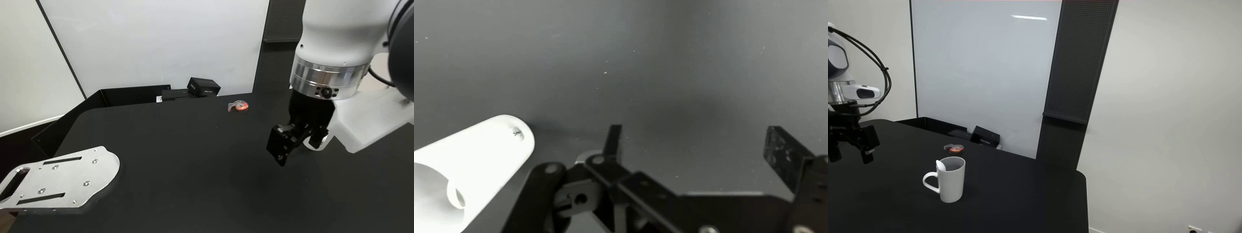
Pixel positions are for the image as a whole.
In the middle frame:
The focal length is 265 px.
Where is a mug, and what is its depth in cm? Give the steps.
Position in the image: (486, 157)
Edges: (452, 134), (484, 207)
Size in the image = sqrt((484 - 452)^2 + (207 - 134)^2) = 80 px
True size ≈ 8.1 cm
Depth = focal length * true size / size in the image = 265 * 8.1 / 80 = 26.8 cm
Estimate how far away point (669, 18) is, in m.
0.29
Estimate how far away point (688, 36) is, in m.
0.29
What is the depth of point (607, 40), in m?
0.30
